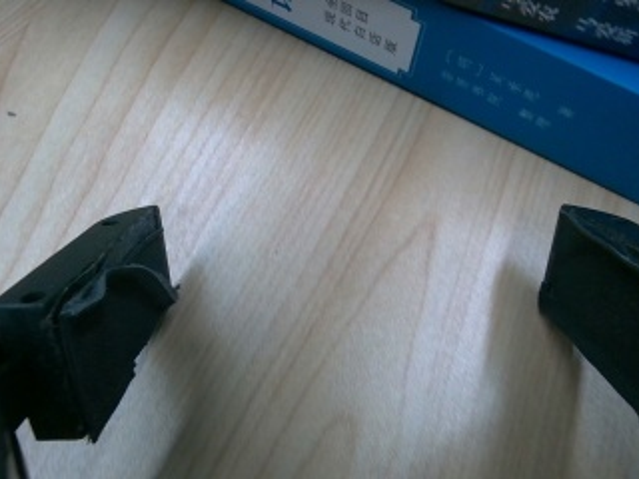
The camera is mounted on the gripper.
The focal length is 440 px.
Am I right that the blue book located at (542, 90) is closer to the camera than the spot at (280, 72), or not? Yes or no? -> Yes.
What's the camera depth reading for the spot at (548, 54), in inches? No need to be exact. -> 4
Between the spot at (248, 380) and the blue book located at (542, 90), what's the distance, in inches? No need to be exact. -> 4
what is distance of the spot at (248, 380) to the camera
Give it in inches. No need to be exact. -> 4
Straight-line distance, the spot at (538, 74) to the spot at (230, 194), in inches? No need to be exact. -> 3
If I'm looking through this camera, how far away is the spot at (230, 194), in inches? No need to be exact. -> 4
